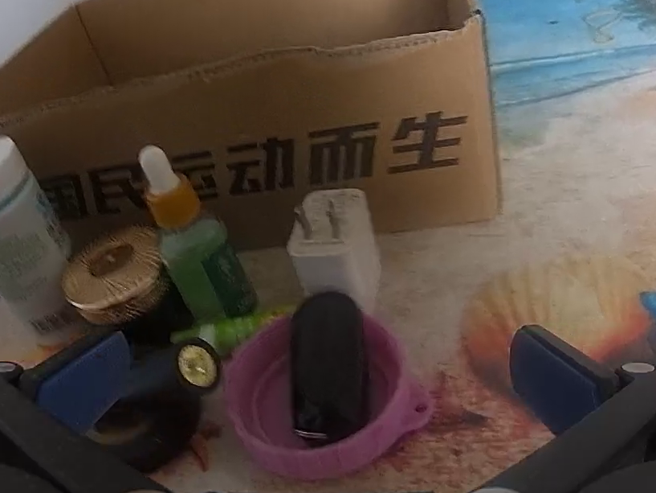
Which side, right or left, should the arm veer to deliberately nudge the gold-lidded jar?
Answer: left
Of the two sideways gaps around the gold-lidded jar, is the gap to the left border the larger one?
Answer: no
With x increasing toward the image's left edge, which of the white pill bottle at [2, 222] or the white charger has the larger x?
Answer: the white pill bottle
